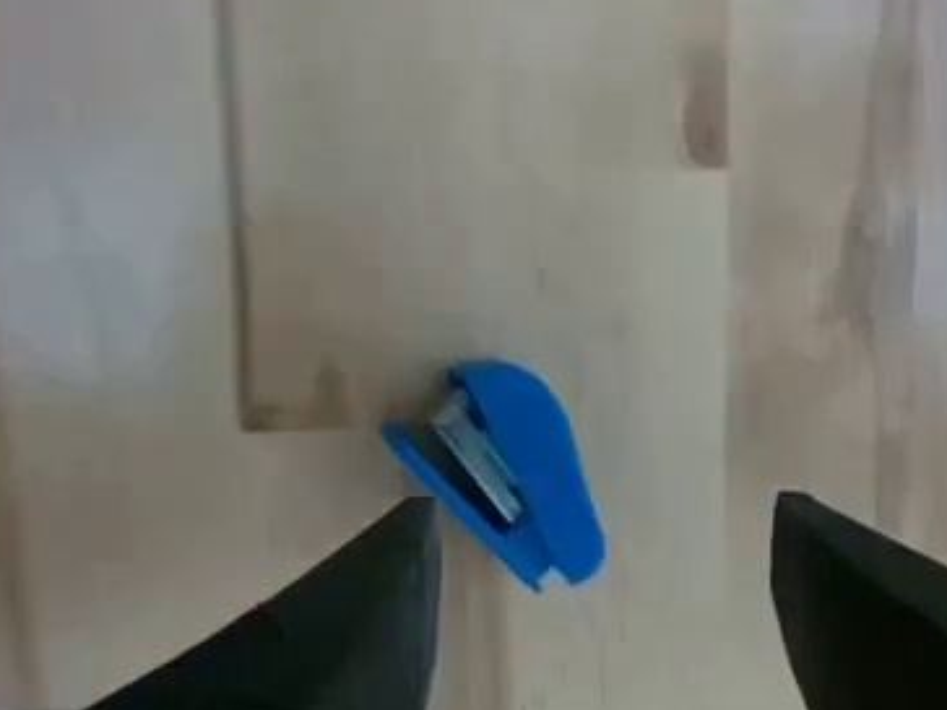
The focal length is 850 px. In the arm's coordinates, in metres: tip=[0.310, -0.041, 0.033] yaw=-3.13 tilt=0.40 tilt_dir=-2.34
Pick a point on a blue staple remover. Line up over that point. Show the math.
Blue staple remover: pixel (498, 474)
Spot straight below the gripper: (568, 508)
Gap right in the image ≈ -0.010 m
Gap up in the image ≈ 0.005 m
Image right, in the arm's axes = (cos(yaw), sin(yaw)) = (cos(-3.13), sin(-3.13)) = (-1.000, -0.012)
Image up, in the arm's axes = (-sin(yaw), cos(yaw)) = (0.012, -1.000)
Move = gap right × image right + gap up × image up = -0.010 × (-1.000, -0.012) + 0.005 × (0.012, -1.000) = (0.010, -0.005) m
Goal = tip + move = (0.310, -0.041) + (0.010, -0.005) = (0.320, -0.046) m
Distance to move = √(0.010² + (-0.005)²) = 0.011 m
Lined up before the move (within 0.02 m)? 0.011 < 0.02, so yes
